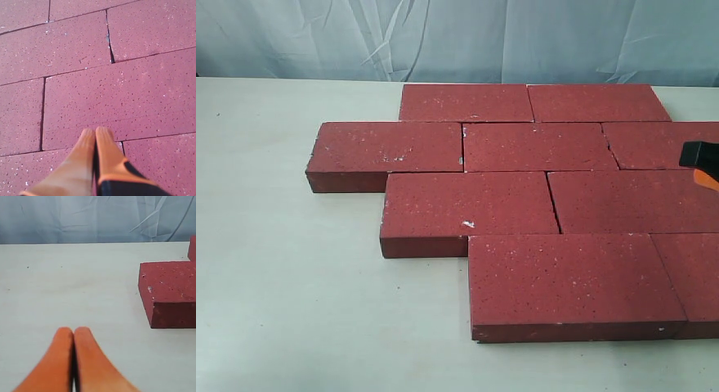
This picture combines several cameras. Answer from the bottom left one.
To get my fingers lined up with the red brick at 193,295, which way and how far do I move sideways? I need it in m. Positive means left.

-0.177

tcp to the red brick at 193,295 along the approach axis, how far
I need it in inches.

10.1

